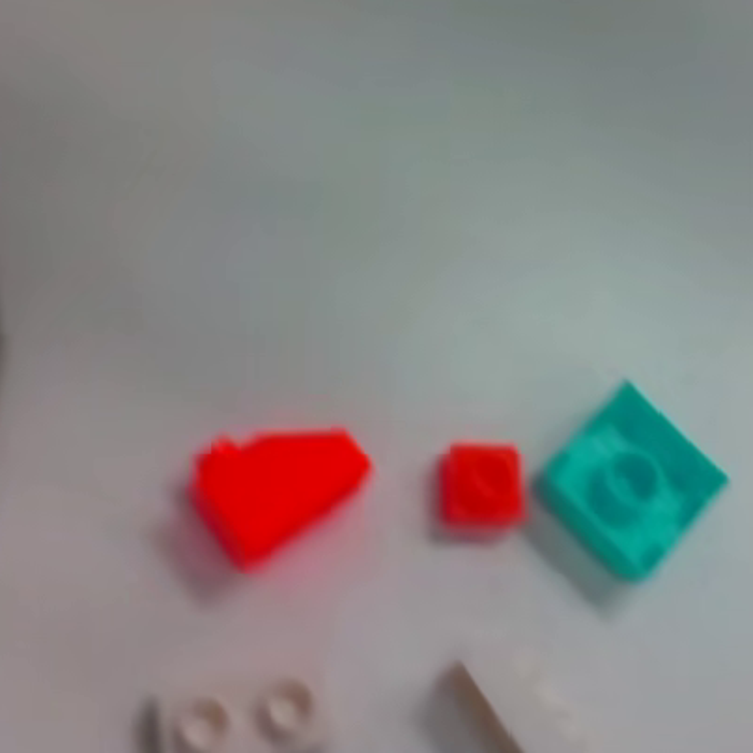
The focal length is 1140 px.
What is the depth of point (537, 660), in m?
0.242
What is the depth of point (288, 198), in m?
0.272
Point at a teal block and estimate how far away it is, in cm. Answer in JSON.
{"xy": [630, 483], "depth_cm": 25.7}
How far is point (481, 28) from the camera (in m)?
0.308
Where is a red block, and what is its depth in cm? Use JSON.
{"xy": [260, 490], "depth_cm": 22.8}
